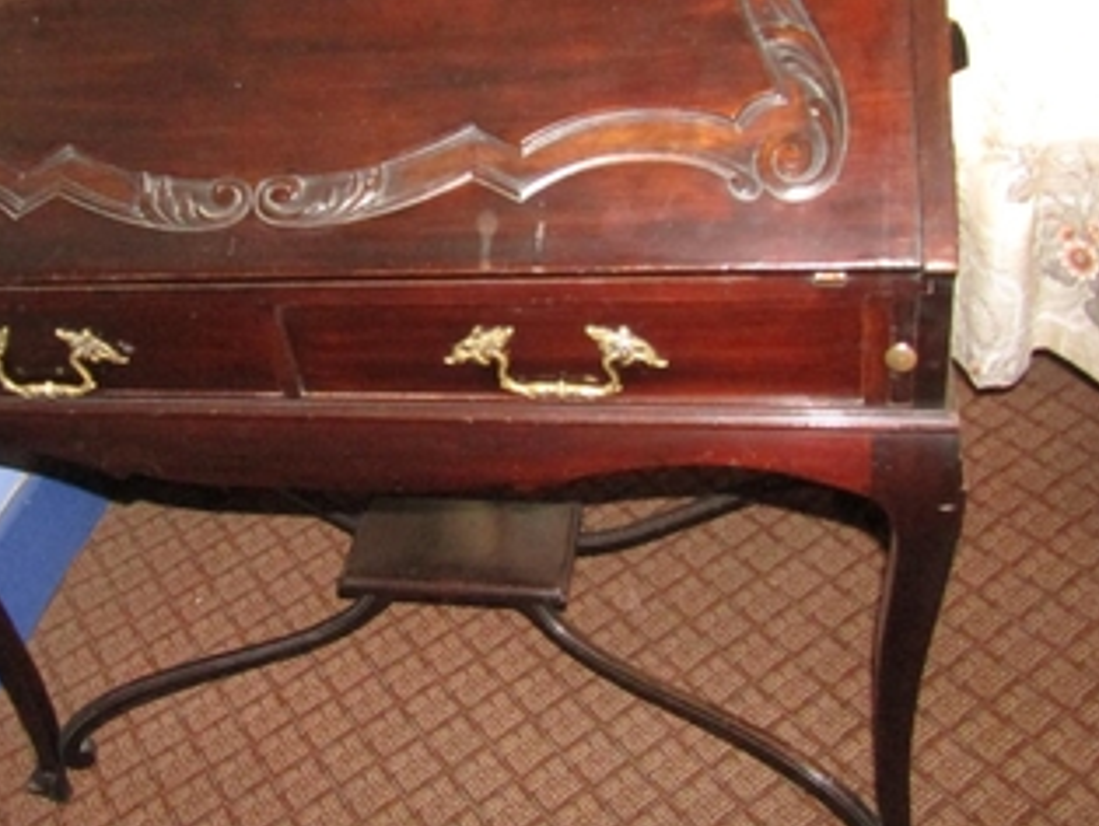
### Between the surface at column 824, row 120 and the cabriole leg at column 908, row 628, how much farther out is the latter?
(A) 0.249 metres (B) 0.143 metres
B

### In this image, is the antique mahogany bureau over 0.75 metres away from the camera?
(A) Yes (B) No
A

### What's the depth of the bureau drawer at column 603, row 341 in this frame?
(A) 2.839 metres (B) 4.934 metres (C) 1.634 metres (D) 0.941 metres
D

### Is it more than 0.61 metres from the camera to the surface at column 418, row 141?
(A) Yes (B) No
A

